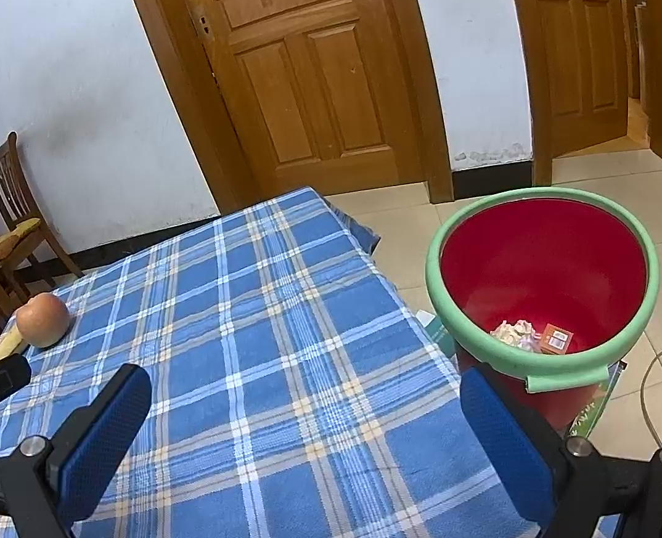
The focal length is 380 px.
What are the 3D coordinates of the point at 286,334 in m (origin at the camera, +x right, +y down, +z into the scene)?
(-0.037, 0.055, 0.313)

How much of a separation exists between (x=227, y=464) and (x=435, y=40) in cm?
131.6

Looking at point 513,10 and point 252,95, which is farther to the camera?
point 252,95

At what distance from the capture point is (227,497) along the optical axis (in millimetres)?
202

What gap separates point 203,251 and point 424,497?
395 mm

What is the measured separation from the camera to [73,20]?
102.7cm

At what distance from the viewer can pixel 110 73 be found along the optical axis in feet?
3.917

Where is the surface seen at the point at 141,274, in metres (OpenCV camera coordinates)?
(-0.252, 0.009, 0.461)

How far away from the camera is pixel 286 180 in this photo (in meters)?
1.716

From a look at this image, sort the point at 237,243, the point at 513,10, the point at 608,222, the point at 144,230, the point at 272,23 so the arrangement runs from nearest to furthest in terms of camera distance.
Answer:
1. the point at 608,222
2. the point at 237,243
3. the point at 513,10
4. the point at 272,23
5. the point at 144,230

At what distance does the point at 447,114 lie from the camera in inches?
49.12

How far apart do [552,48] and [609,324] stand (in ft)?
4.876

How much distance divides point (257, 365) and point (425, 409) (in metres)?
0.136

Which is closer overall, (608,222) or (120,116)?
(608,222)

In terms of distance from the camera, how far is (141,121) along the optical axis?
1.333 m

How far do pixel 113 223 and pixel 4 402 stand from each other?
157.1 cm

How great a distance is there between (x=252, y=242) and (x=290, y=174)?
51.46 inches

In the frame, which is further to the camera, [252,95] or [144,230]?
[144,230]

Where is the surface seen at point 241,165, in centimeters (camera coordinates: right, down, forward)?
(-39.7, -46.6, 162.7)

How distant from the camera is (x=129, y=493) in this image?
21.0 centimetres

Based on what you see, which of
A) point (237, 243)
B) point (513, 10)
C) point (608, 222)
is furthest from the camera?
point (513, 10)

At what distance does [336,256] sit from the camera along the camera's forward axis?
38.7cm

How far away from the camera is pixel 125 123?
1.334 meters
